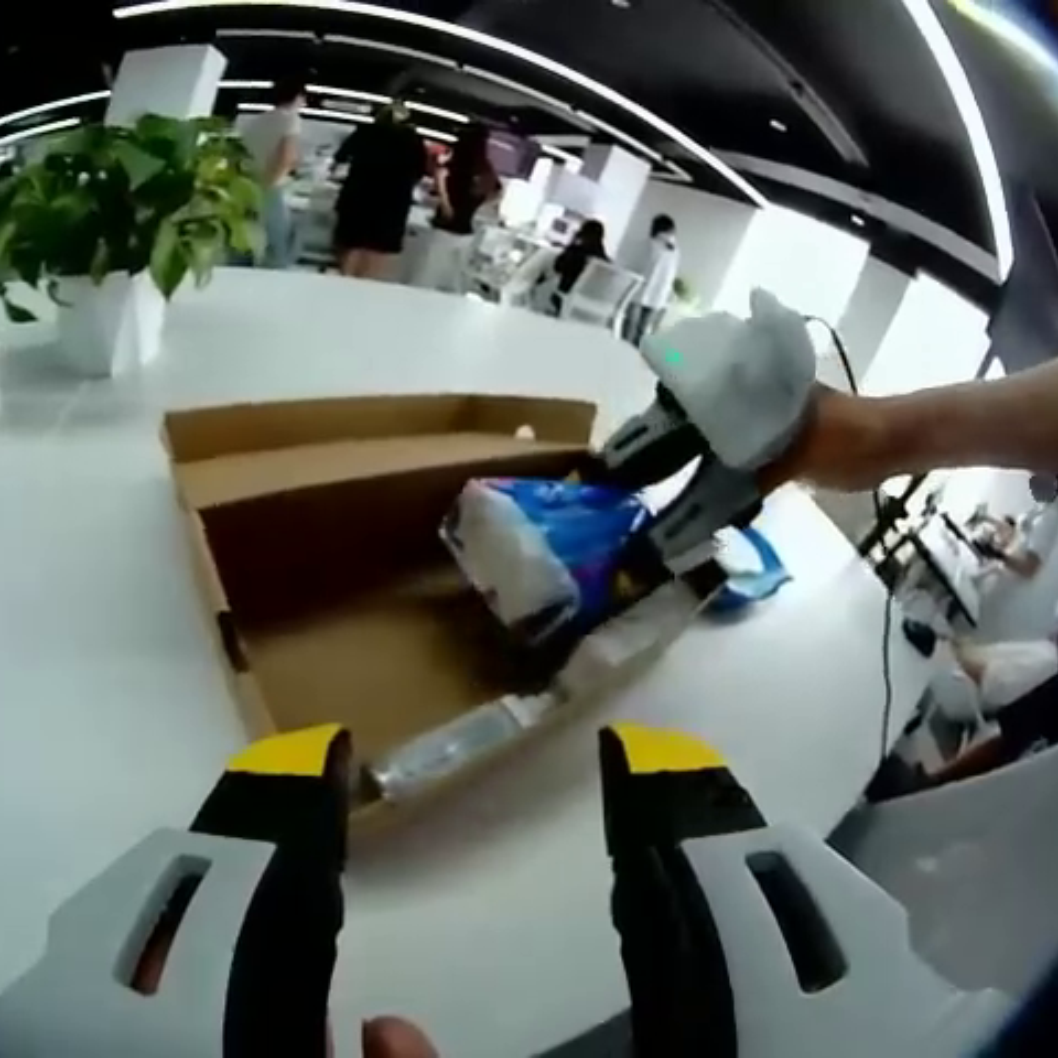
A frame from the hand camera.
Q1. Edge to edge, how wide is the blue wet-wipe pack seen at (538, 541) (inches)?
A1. 4.0 in

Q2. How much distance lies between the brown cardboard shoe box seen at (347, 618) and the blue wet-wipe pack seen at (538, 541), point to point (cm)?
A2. 12.6 cm

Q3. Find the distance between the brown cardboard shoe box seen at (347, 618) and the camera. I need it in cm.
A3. 27.2 cm

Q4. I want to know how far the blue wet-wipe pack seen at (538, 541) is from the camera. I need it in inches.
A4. 9.3 in

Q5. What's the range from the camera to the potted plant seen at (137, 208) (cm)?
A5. 25.7 cm

